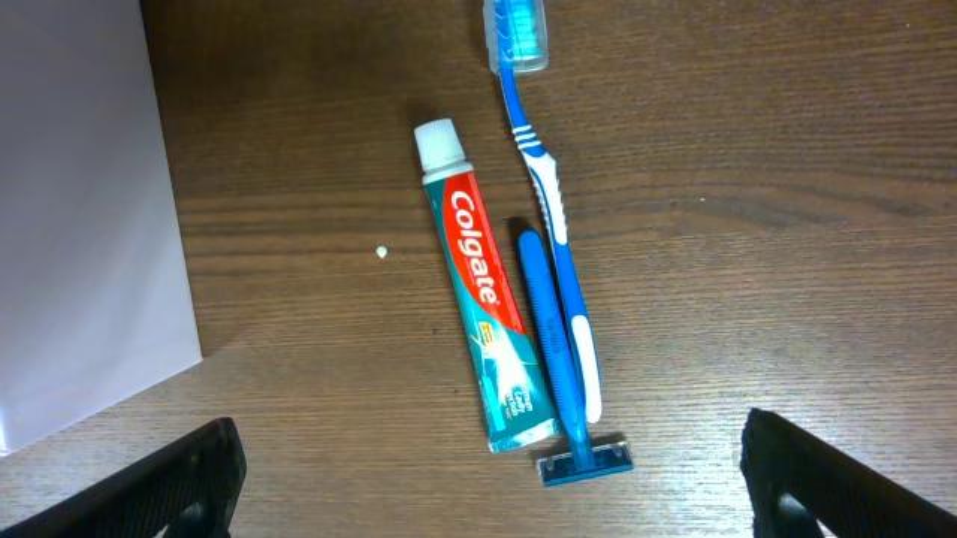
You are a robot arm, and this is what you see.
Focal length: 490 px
1. Distance of the blue razor at pixel (589, 462) from the lens?
21.5 cm
2. left or right for the blue razor at pixel (589, 462)
right
3. The toothbrush at pixel (516, 27) sits on which side of the fingers, left or right?
right
4. Is the separation between the toothpaste tube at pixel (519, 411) and the tool tip below 7 cm?
no
5. How far does the hand need to go straight ahead to be even with the toothbrush at pixel (516, 27)?
14.1 cm
6. wrist view, fingers at the toothbrush at pixel (516, 27), up or down?
up
